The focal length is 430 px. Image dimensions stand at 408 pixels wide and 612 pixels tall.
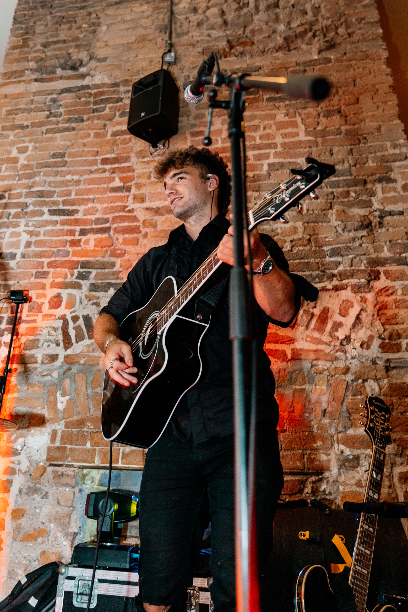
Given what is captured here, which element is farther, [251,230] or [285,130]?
[285,130]

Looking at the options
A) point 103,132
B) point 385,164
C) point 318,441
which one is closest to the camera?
point 318,441

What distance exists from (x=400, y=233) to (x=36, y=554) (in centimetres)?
270

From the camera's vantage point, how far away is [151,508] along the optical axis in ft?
5.03

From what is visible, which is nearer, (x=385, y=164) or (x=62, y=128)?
(x=385, y=164)

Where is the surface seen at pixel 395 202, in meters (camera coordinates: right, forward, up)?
(1.16, 2.57, 0.63)

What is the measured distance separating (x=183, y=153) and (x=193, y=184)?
27 cm

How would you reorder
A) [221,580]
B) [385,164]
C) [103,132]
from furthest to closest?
[103,132] > [385,164] > [221,580]

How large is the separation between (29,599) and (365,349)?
6.76ft

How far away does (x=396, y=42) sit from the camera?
3451 mm

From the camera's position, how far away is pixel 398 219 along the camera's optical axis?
254 cm

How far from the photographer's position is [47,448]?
247 cm

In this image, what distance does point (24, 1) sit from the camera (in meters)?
3.70

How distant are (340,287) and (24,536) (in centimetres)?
224

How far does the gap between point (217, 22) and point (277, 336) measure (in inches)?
97.5

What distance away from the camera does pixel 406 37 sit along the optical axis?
11.3 ft

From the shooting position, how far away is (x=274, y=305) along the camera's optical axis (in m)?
1.58

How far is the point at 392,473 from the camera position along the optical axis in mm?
2127

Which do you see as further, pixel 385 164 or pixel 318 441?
pixel 385 164

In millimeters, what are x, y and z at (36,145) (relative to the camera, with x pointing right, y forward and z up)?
(-1261, 3201, 1204)

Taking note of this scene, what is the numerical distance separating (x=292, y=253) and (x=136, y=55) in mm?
2062

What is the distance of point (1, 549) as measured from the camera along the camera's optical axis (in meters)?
2.32

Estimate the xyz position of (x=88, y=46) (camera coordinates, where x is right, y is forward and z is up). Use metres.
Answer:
(-0.93, 3.41, 2.08)
